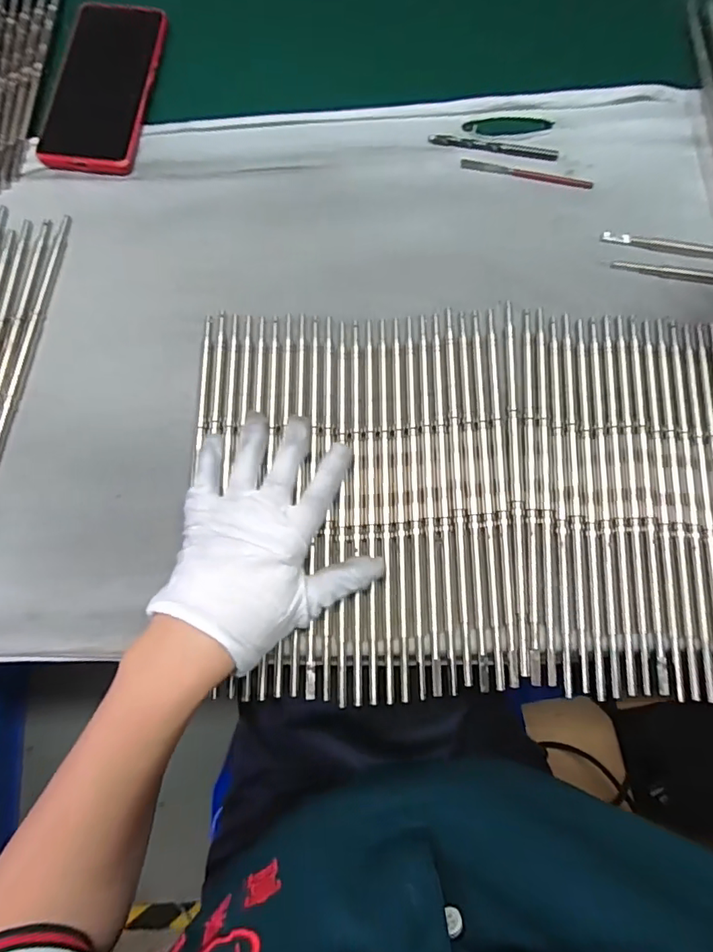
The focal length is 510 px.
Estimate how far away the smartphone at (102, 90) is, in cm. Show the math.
Edge pixels: (122, 5), (79, 172)
Actual size parallel to the image plane: about 14.3 cm
Size in the image = sqrt((122 - 79)^2 + (172 - 5)^2) = 172 px
Depth = focal length * actual size / size in the image = 510 * 14.3 / 172 = 42.4 cm
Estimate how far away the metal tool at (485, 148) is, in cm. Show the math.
Edge pixels: (428, 138), (558, 157)
Actual size parallel to the image plane: about 11.0 cm
Size in the image = sqrt((558 - 428)^2 + (157 - 138)^2) = 131 px
Depth = focal length * actual size / size in the image = 510 * 11.0 / 131 = 42.8 cm
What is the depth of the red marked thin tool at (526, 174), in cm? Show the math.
Edge pixels: (460, 163), (593, 186)
Actual size parallel to the image plane: about 11.2 cm
Size in the image = sqrt((593 - 460)^2 + (186 - 163)^2) = 135 px
Depth = focal length * actual size / size in the image = 510 * 11.2 / 135 = 42.3 cm
